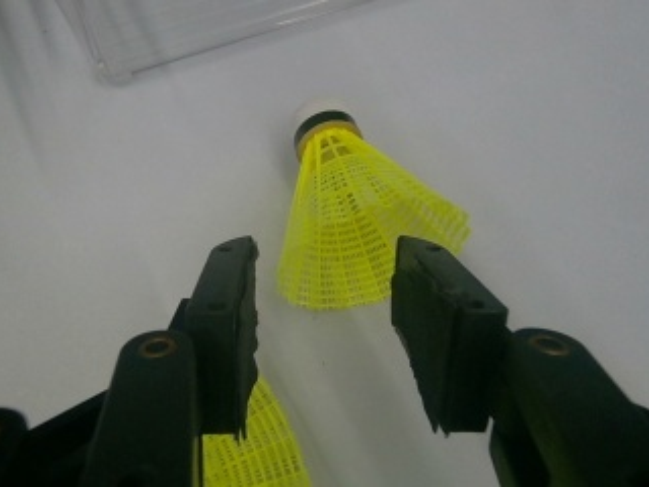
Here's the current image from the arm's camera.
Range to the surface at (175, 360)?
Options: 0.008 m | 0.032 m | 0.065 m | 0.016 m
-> 0.065 m
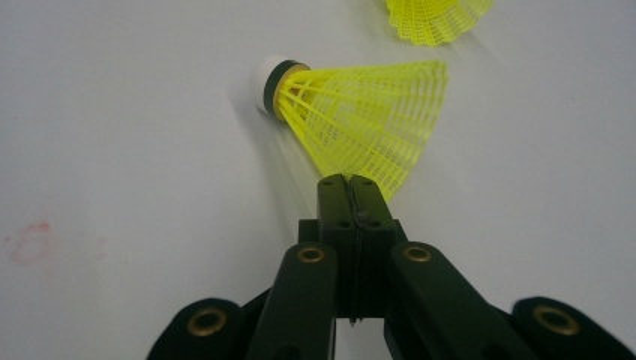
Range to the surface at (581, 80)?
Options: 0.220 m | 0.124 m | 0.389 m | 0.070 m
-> 0.220 m
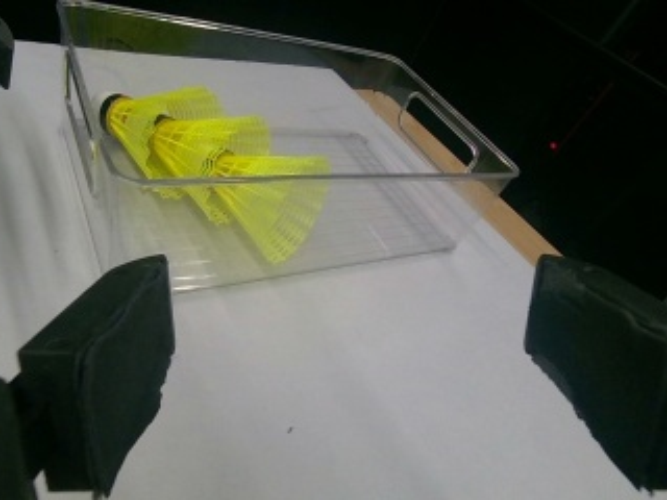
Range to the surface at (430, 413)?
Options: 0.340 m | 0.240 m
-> 0.240 m
